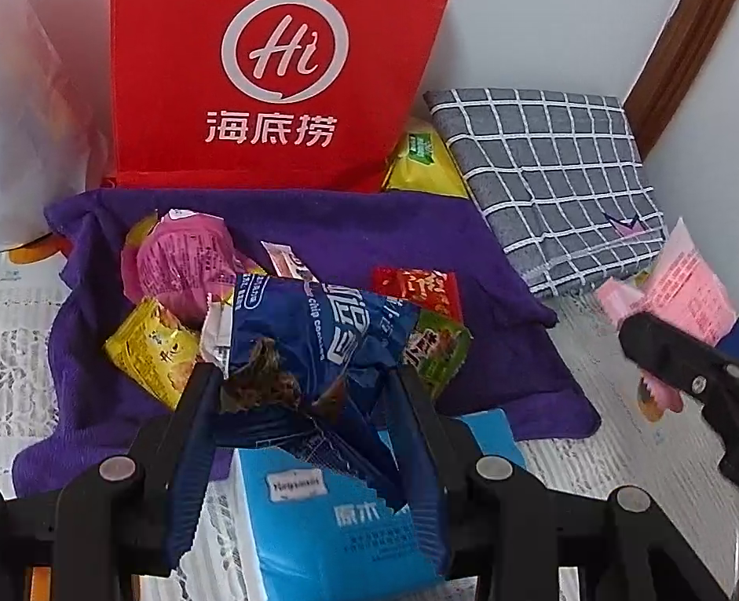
Prompt: Based on this photo, what's the distance between point (19, 20) and point (67, 214) in inches?
Response: 5.5 inches.

Prompt: Relative to the camera, is point (19, 20) nearer than point (103, 4)? (Y/N)
Response: Y.

Prompt: Work out which of point (265, 436) and point (569, 399) is closer to the camera.
Response: Point (265, 436).

Prompt: Find the distance between point (198, 430) and the camera. Give it in inches.
Response: 3.5 inches.

